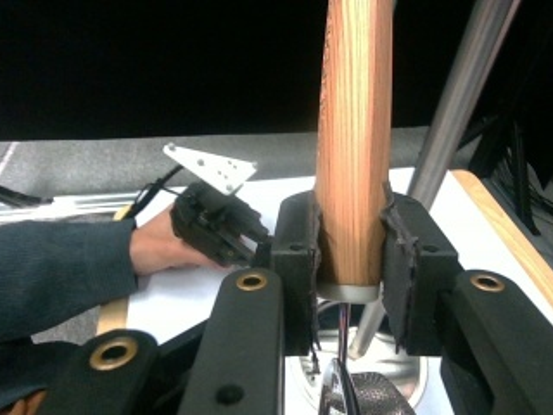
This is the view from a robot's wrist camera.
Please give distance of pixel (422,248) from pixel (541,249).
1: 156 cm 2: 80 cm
1
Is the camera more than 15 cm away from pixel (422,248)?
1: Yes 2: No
2
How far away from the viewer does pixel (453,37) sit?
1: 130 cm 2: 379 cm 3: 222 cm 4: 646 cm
1
